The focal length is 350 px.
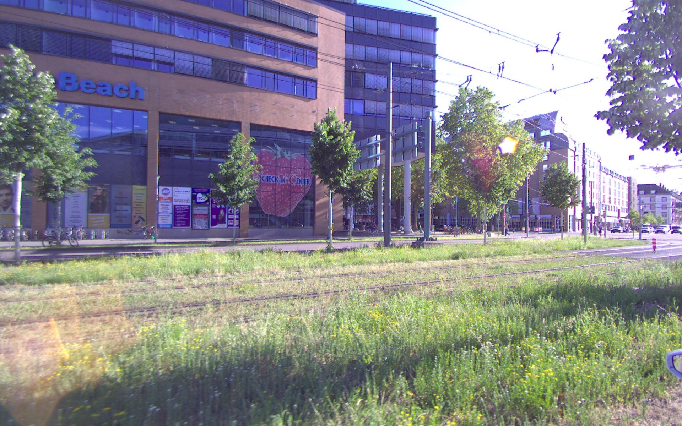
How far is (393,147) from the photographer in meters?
22.4

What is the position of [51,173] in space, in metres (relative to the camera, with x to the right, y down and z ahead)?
(-16.24, -2.23, 19.42)

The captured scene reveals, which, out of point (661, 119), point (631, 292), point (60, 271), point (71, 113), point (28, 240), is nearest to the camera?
point (661, 119)

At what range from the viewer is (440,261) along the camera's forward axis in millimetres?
13478

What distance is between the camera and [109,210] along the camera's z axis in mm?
28654

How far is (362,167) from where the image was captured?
30.9 meters

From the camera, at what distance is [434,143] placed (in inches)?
2131

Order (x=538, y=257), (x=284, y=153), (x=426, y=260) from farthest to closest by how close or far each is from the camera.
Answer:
(x=284, y=153), (x=538, y=257), (x=426, y=260)

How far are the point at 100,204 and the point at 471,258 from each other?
28.7 m

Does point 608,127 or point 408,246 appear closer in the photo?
point 608,127

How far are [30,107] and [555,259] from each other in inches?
776

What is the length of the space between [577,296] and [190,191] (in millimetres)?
30573

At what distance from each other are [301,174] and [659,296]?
3188 centimetres

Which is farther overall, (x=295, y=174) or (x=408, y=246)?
(x=295, y=174)

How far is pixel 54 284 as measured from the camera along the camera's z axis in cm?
817

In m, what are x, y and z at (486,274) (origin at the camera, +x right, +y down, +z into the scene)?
(4.40, 1.72, 10.73)

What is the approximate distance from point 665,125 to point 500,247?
42.5 feet

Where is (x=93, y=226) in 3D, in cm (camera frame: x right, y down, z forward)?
(-2018, 82, 2821)

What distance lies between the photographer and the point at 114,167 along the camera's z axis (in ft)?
94.2

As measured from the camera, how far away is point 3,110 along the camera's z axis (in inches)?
429

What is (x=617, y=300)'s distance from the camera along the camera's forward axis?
239 inches

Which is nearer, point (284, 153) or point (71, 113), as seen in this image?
point (71, 113)

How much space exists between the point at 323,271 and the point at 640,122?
8043 millimetres
